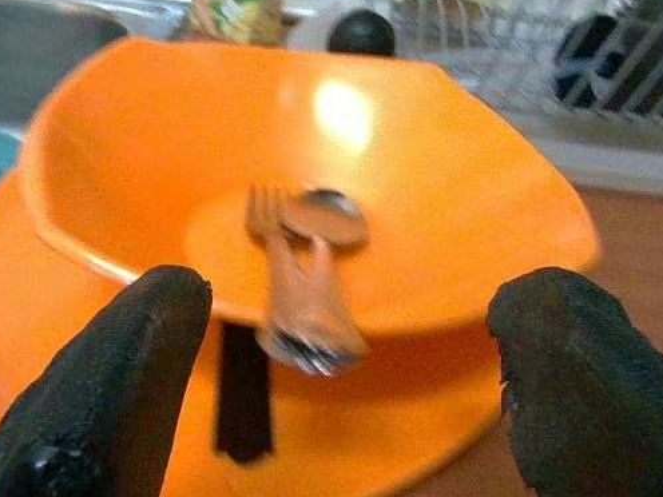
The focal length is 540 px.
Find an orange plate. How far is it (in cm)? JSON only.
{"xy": [479, 195], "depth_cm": 22.1}
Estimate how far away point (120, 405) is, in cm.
6.6
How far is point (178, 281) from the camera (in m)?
0.094
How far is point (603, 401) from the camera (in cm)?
6.8
